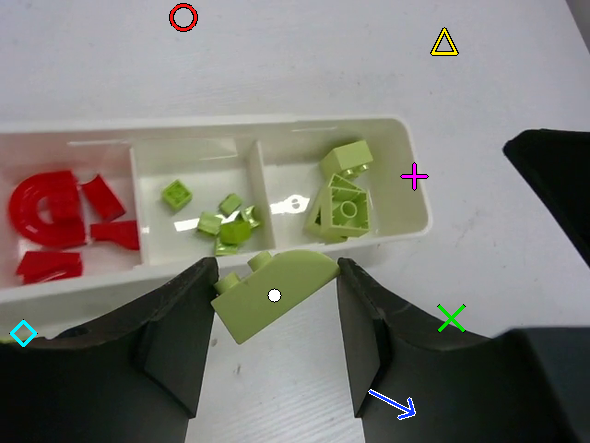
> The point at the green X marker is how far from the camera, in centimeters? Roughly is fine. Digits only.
33
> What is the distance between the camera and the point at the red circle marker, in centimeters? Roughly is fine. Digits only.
31
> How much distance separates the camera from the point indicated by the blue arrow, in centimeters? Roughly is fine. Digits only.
6
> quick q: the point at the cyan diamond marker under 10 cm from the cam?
nope
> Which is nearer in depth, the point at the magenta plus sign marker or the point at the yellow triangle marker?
point at the magenta plus sign marker
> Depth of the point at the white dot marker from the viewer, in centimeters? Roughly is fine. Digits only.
14
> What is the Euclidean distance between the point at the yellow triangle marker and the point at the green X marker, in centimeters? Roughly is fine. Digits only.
30
